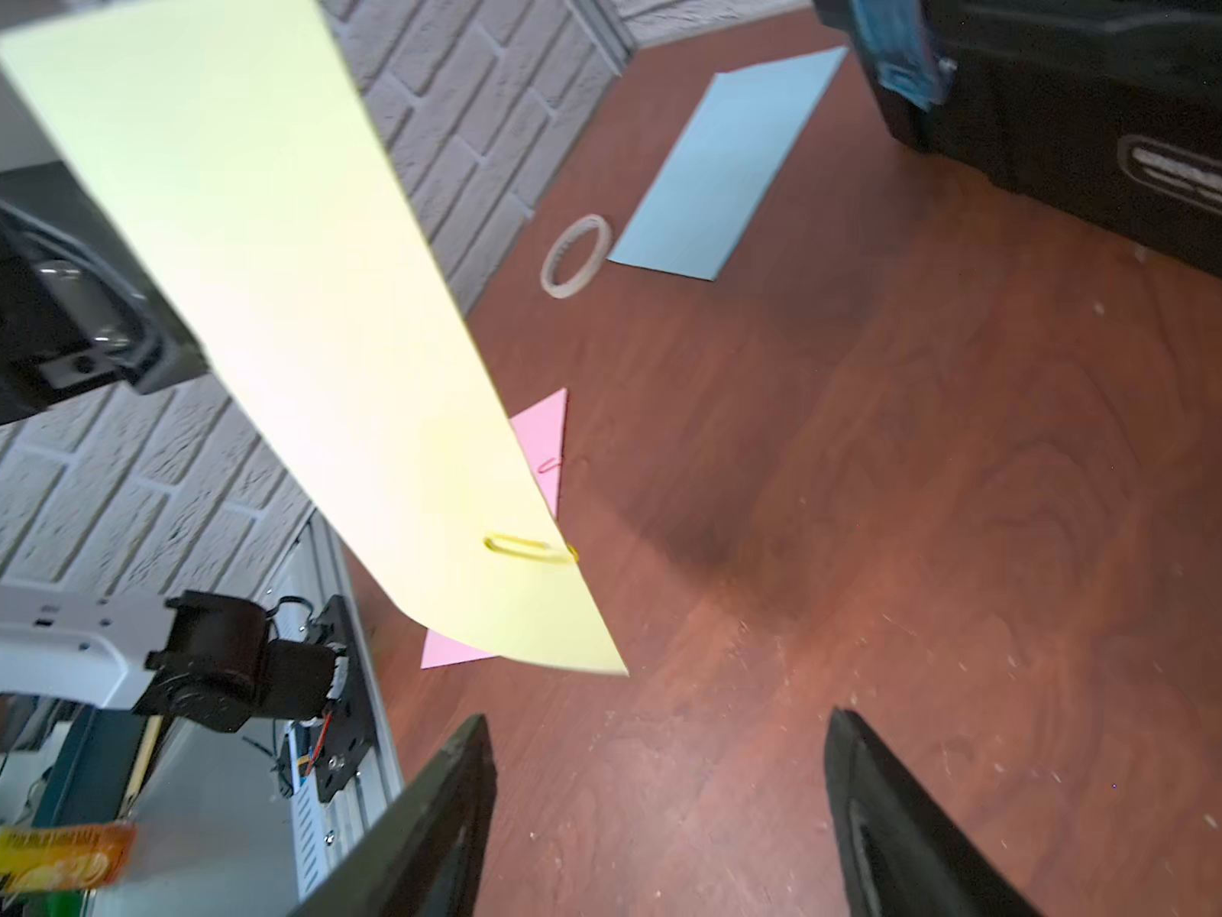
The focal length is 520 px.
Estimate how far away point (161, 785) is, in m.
0.665
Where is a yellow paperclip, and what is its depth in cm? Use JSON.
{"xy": [569, 558], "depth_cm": 14.4}
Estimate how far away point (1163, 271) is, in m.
0.218
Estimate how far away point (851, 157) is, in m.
0.356
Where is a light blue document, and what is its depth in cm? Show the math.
Location: (696, 208)
Edges: (660, 270), (785, 59)
Span in pixels = sqrt((785 - 660)^2 + (270 - 59)^2) = 245 px
Real span ≈ 20.4 cm
Depth = focal length * real span / span in pixels = 520 * 20.4 / 245 = 43.3 cm
